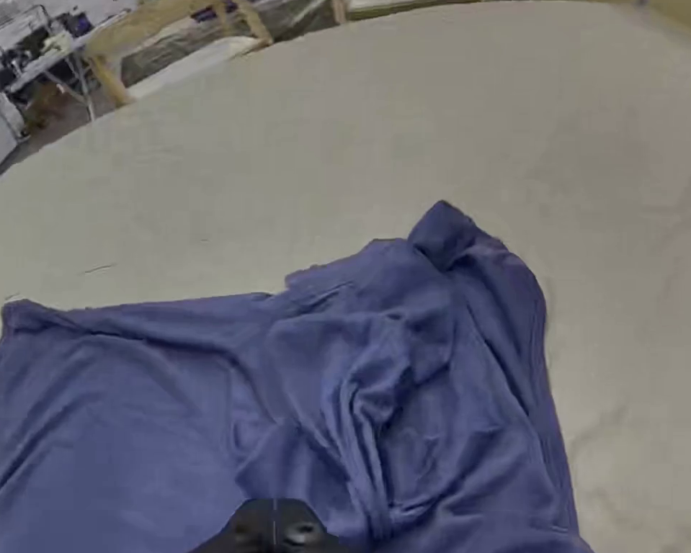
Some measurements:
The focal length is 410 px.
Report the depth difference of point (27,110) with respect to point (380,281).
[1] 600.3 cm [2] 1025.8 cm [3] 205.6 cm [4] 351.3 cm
[4]
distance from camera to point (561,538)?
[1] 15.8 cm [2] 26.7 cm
[1]
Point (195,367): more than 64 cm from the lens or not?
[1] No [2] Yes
[1]
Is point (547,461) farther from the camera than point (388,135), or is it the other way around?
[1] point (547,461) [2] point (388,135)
[2]
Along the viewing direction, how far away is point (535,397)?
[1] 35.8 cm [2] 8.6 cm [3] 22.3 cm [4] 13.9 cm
[3]
